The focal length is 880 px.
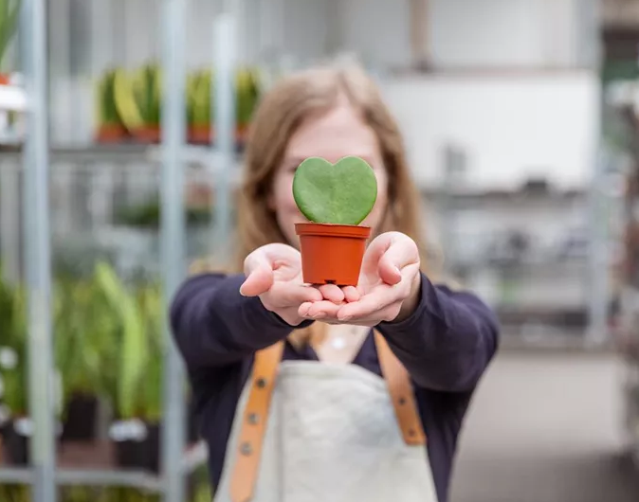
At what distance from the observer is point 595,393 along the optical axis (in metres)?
6.30

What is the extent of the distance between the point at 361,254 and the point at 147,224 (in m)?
2.90

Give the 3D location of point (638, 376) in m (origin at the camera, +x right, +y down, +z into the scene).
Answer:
(1.67, 0.66, 4.62)

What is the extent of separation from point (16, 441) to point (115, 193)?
2574 mm

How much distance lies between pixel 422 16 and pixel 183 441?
726 centimetres

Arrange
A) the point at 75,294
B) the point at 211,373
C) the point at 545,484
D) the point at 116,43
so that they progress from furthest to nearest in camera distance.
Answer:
the point at 116,43 > the point at 545,484 > the point at 75,294 > the point at 211,373

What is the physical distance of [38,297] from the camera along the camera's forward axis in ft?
6.41

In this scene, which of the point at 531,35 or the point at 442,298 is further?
the point at 531,35

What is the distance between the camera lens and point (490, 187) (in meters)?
8.67

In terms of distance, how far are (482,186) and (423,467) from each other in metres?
7.71

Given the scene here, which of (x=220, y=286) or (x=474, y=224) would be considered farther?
(x=474, y=224)

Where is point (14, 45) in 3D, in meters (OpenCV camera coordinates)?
(-1.13, -0.76, 3.29)

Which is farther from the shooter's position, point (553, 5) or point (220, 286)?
point (553, 5)

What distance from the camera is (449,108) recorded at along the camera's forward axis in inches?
353

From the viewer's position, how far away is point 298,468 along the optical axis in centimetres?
120

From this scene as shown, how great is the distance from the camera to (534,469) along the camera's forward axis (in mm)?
4323

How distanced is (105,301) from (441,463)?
1.46 m

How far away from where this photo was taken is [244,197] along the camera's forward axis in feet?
4.49

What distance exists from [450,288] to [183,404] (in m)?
1.38

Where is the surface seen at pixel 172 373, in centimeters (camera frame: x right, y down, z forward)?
(-40, 33, 241)

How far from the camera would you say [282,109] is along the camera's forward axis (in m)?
1.27

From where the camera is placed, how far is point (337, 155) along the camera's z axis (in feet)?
3.98

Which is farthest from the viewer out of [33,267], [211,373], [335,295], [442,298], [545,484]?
[545,484]
